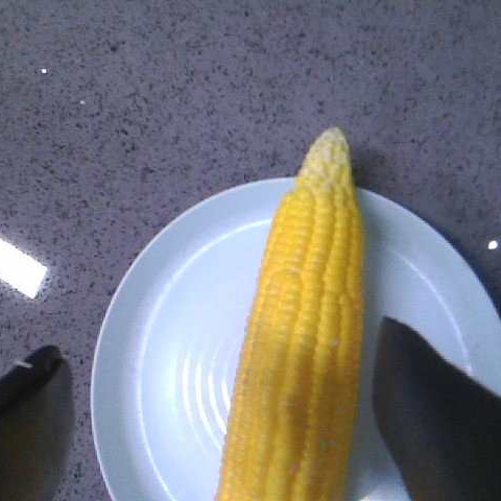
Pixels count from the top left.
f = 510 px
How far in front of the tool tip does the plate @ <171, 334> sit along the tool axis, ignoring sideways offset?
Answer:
Something like 5 inches.
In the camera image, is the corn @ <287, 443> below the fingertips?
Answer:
Yes.
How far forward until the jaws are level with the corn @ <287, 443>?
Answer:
Close to 2 inches.
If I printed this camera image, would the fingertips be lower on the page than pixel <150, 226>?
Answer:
Yes.
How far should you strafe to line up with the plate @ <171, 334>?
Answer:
For the plate @ <171, 334>: 1 inch left.
